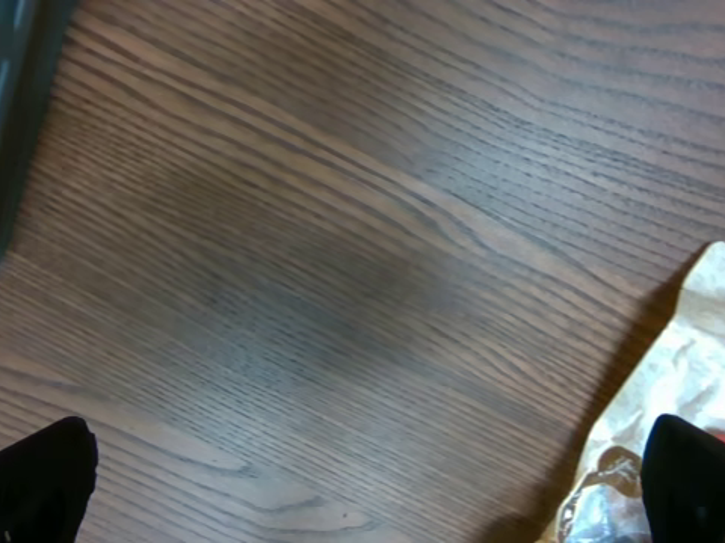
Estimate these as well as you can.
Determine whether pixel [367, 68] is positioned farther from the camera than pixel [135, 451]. No
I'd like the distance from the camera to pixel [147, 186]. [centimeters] Close to 21.6 centimeters.
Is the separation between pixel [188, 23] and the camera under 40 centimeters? Yes
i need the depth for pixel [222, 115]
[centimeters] The depth is 20.8 centimeters.
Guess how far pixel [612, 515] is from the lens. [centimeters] Estimated at 21.7 centimeters.
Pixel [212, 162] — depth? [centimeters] It's about 21.3 centimeters away.
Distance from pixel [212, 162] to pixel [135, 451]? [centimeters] It's about 15.3 centimeters.
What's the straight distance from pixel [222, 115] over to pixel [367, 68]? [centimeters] I'd say 6.4 centimeters.
